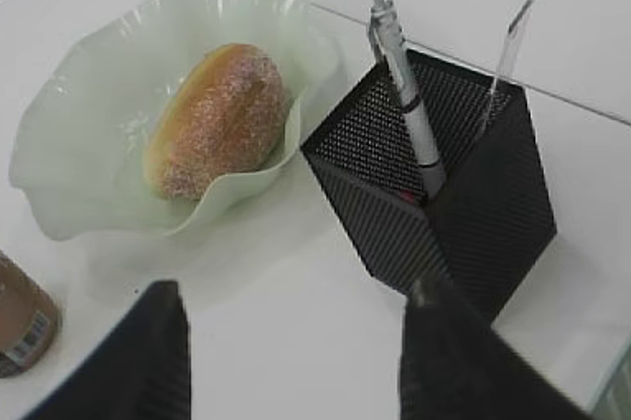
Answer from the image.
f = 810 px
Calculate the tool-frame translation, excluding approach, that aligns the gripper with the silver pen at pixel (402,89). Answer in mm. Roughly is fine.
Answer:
56 mm to the right, then 64 mm down
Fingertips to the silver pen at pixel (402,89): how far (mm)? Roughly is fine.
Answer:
261 mm
